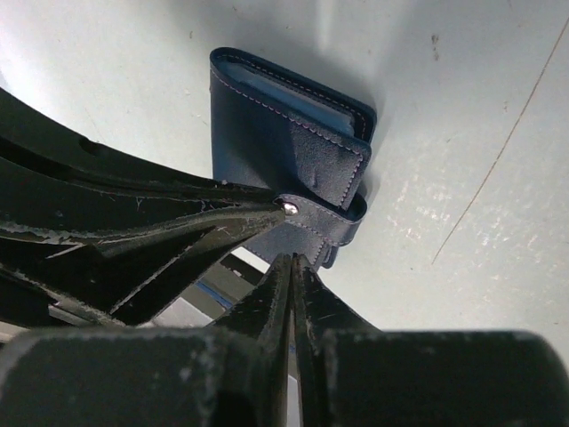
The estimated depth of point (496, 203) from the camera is 13 centimeters.
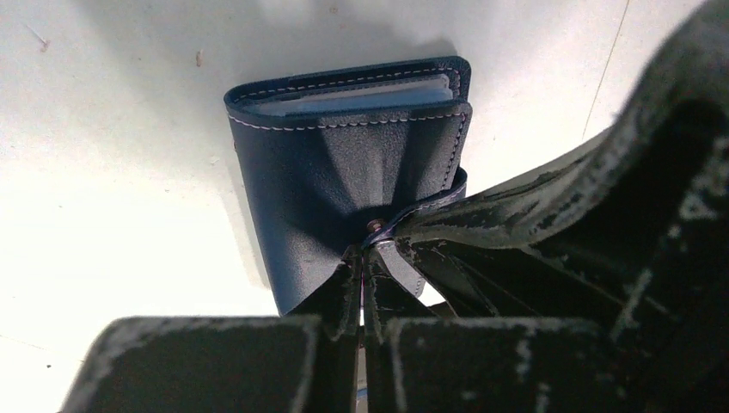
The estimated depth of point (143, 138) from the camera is 11 centimeters.
